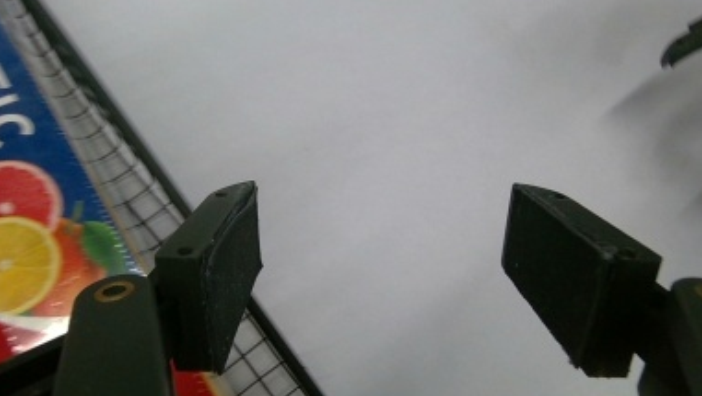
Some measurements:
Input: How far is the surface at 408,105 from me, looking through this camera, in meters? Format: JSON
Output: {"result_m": 0.235}
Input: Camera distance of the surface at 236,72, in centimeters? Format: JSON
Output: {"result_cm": 22.2}
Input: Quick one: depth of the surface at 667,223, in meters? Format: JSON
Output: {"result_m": 0.244}
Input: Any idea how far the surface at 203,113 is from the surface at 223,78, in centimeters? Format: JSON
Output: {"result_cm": 2.4}
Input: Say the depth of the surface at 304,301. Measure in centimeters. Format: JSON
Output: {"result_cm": 19.2}
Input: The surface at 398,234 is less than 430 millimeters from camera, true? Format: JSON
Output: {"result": true}
